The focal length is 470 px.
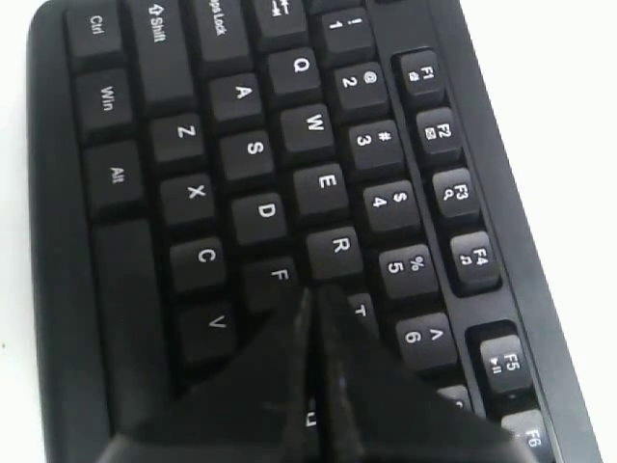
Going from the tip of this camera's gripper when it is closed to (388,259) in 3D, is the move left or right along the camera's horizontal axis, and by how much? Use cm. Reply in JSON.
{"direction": "right", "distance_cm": 2.1}

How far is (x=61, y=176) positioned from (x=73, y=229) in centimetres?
1.7

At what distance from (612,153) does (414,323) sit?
97 millimetres

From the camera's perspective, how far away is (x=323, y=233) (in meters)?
0.14

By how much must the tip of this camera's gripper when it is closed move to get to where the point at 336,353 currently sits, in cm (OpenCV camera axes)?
(0.3, -0.9, -3.8)

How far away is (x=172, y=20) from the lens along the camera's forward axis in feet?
0.49

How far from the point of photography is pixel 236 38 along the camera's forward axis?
0.484ft

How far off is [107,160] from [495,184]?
115mm

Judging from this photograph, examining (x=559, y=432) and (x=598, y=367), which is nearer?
(x=559, y=432)

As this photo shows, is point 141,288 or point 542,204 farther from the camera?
point 542,204

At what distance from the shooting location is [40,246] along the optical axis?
5.48 inches

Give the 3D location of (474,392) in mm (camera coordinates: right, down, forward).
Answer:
(45, 48, 128)

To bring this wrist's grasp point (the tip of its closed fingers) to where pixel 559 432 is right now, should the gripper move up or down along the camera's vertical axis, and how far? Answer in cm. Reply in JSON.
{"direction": "down", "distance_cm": 2.4}

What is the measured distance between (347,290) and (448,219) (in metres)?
0.04

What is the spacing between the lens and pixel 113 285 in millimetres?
133

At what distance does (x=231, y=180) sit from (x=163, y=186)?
20 mm

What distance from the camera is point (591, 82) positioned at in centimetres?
17.0

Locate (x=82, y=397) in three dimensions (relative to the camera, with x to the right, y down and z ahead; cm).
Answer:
(-6.1, 5.0, 12.9)

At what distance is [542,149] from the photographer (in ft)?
0.54

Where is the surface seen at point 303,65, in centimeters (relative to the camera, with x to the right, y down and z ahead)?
(-0.1, -4.5, 14.6)

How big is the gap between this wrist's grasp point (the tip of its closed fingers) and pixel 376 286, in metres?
0.03

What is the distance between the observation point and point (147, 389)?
127 millimetres

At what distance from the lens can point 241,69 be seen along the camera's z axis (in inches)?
5.78

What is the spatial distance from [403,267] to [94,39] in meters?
0.12

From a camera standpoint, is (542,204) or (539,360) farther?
(542,204)
